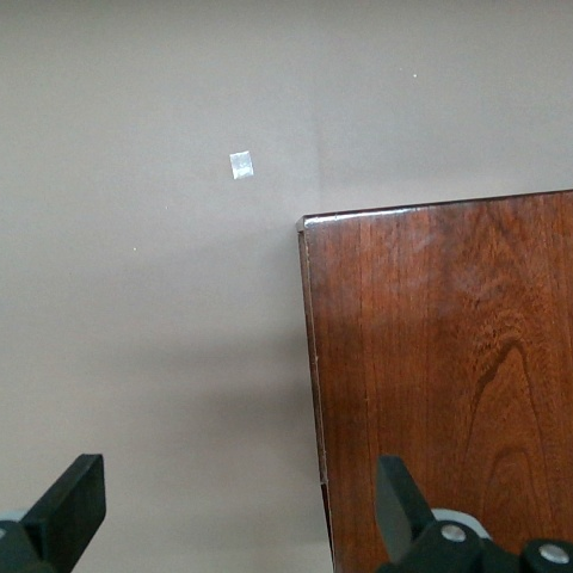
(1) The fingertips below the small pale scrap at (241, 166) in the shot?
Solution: yes
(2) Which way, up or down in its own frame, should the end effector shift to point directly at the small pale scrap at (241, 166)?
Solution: up
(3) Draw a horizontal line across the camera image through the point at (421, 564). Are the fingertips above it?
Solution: yes
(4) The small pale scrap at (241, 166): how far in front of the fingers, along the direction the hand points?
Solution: 41.0 cm
